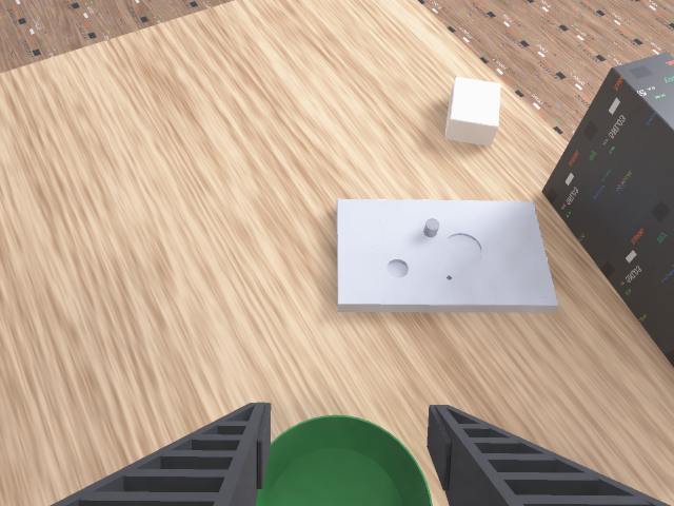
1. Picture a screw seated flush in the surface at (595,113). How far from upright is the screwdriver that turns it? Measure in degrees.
90
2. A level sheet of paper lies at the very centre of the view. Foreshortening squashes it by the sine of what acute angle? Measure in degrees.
58
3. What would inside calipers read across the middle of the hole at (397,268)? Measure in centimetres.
1.9
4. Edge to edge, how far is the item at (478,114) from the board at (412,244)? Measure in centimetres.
8.1
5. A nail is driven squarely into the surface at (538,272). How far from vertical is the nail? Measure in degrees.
0
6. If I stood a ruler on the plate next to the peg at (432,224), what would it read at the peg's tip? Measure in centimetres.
1.2
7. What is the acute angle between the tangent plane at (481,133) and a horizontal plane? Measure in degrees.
90
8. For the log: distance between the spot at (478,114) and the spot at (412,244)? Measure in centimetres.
16.7
